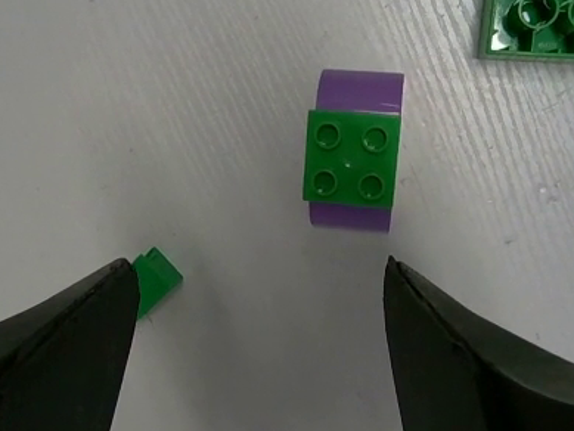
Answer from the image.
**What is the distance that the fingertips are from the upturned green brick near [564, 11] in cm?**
13.9 centimetres

